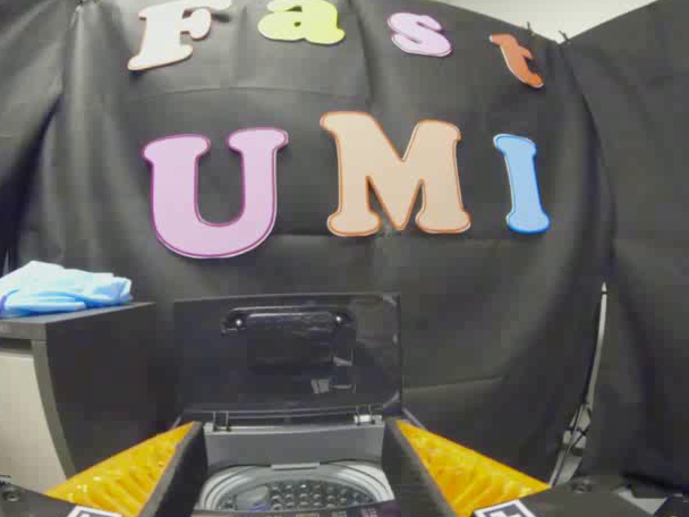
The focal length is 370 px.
Report the depth value at the surface at column 316, row 112. Reply in plain English. It's about 74.6 centimeters away.
the camera and the surface at column 79, row 240 less than 100 centimeters apart? Yes
Is the separation between the surface at column 441, row 169 and the camera under 50 centimeters? No
